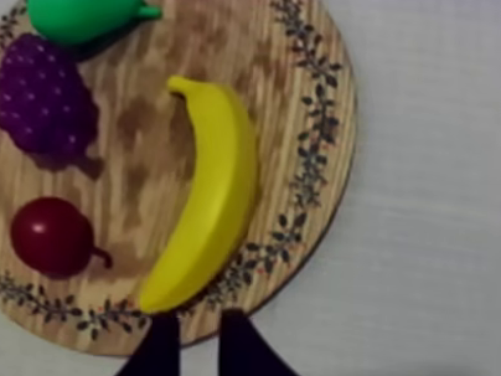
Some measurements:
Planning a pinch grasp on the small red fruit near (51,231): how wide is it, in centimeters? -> 5.1 centimeters or so.
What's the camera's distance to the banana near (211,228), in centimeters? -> Roughly 27.0 centimeters from the viewpoint.
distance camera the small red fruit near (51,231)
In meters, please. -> Estimated at 0.297 meters.
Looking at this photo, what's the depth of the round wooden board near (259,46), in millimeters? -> It's roughly 316 millimeters from the lens.
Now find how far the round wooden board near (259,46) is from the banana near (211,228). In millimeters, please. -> approx 142 millimeters
